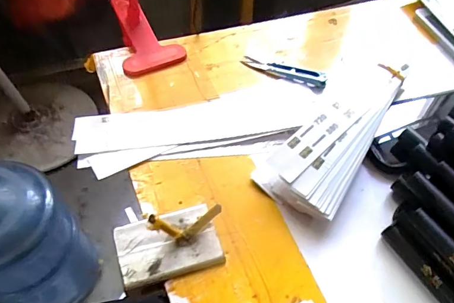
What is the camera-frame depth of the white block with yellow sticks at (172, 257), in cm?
30.0
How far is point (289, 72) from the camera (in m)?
0.437
